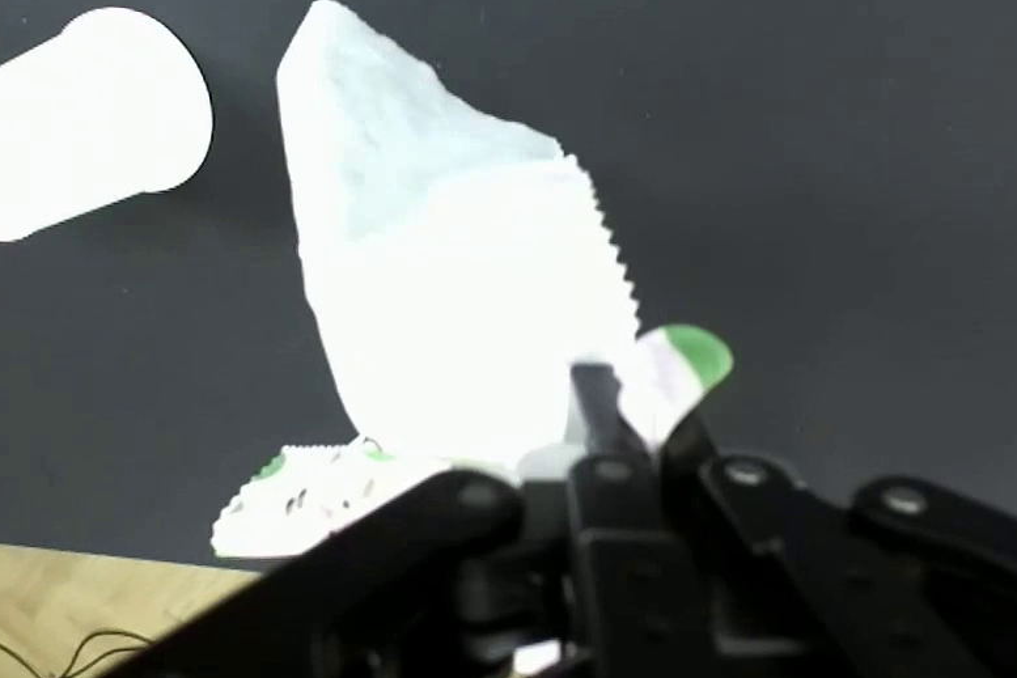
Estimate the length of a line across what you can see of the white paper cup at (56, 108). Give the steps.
Real size ≈ 7.9 cm
Opposite edges: (36, 46), (91, 210)
Apparent size = √((91 − 36)² + (210 − 46)²) = 173 px
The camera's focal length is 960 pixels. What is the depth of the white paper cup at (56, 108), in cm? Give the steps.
Distance from the camera = focal length × real size ÷ apparent size = 960 × 7.9 ÷ 173 = 43.8 cm
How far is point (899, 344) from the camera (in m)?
0.431
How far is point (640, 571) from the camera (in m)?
0.099
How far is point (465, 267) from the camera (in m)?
0.180
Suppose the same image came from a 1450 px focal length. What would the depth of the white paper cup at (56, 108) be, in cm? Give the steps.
Distance from the camera = focal length × real size ÷ apparent size = 1450 × 7.9 ÷ 173 = 66.2 cm
